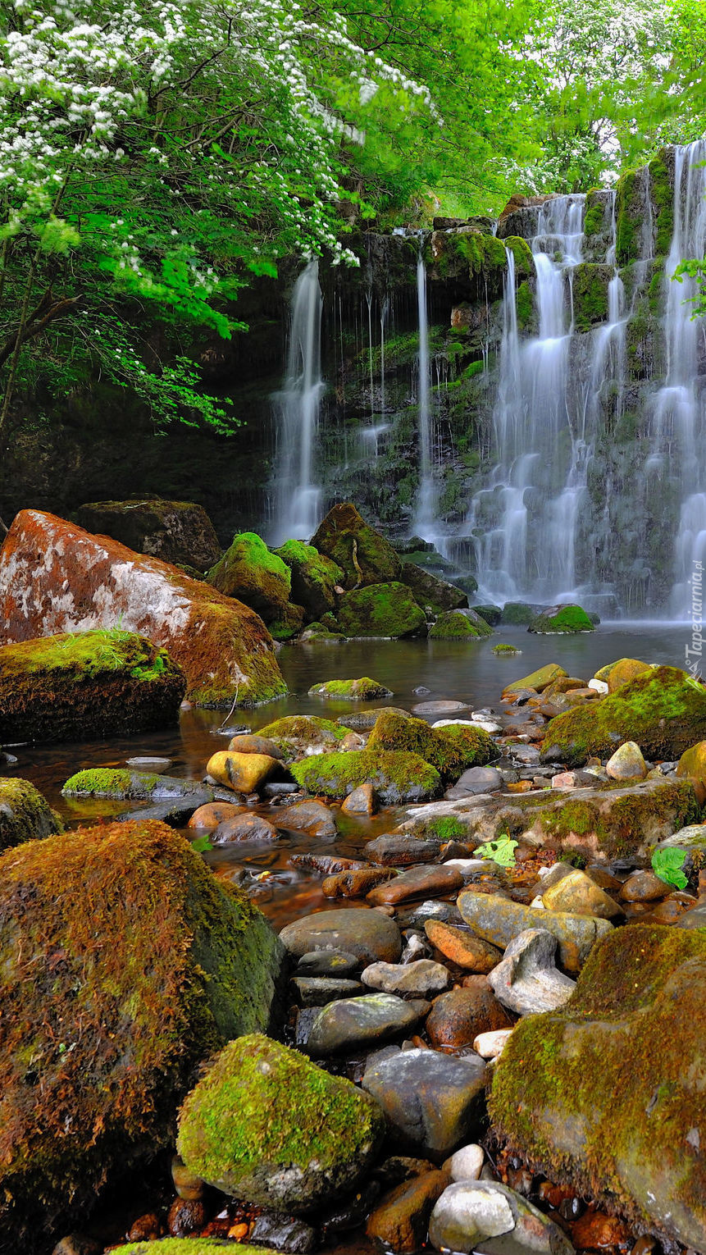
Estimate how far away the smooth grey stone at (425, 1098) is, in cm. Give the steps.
Opposite edges: (361, 1083), (488, 1083)
Real size ≈ 31.0 cm
Apparent size = 488 − 361 = 127 px
Focal length ≈ 720 px
Distance = focal length × real size ÷ apparent size = 720 × 31.0 ÷ 127 = 175.7 cm
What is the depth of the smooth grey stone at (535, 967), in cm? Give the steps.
Opposite edges: (515, 936), (555, 1009)
Real size ≈ 26.1 cm
Apparent size = √((555 − 515)² + (1009 − 936)²) = 83 px
Distance = focal length × real size ÷ apparent size = 720 × 26.1 ÷ 83 = 226.4 cm
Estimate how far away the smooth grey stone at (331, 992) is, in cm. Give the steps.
Opposite edges: (294, 992), (364, 992)
Real size ≈ 23.1 cm
Apparent size = 364 − 294 = 70 px
Distance = focal length × real size ÷ apparent size = 720 × 23.1 ÷ 70 = 237.6 cm
